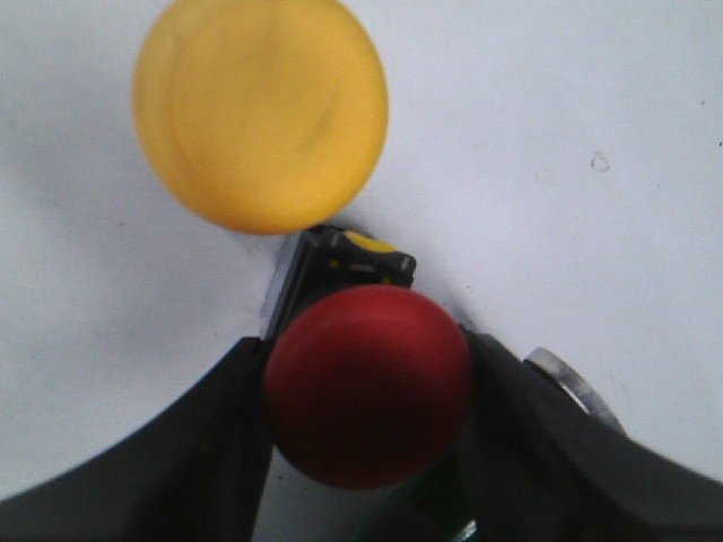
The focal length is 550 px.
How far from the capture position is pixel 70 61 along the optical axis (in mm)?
135

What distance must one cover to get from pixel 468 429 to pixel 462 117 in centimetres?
9.9

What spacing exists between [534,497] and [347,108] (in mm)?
64

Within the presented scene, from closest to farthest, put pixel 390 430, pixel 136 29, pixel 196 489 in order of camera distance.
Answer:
pixel 196 489
pixel 390 430
pixel 136 29

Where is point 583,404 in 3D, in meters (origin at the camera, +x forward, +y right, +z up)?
(0.125, 0.050, -0.036)

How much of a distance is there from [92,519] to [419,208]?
133mm

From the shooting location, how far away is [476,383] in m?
0.111

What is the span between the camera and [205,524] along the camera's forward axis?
7.7cm

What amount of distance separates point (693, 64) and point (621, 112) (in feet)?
0.109

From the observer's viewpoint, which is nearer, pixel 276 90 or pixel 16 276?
pixel 276 90

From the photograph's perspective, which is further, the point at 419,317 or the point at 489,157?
the point at 489,157

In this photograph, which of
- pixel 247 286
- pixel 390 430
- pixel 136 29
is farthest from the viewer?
pixel 247 286

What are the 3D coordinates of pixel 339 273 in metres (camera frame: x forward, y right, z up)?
(0.136, -0.006, -0.007)

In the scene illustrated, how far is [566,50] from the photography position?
0.590 feet

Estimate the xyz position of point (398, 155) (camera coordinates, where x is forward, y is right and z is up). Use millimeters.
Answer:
(170, 11, 28)

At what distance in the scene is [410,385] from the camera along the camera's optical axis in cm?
10.2

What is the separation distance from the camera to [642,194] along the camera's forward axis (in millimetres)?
205

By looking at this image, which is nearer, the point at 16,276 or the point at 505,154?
the point at 16,276

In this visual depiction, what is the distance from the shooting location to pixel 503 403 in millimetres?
96

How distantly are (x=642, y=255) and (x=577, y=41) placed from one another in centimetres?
8.6

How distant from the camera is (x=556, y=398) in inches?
3.65

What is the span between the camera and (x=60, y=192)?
0.464 ft
